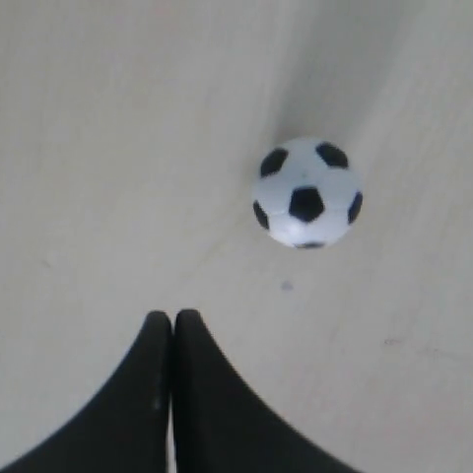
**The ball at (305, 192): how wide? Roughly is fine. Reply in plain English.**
The width across the ball at (305, 192) works out to 3 centimeters.

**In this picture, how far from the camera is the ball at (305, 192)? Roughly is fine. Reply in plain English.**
The depth of the ball at (305, 192) is 14 centimeters.

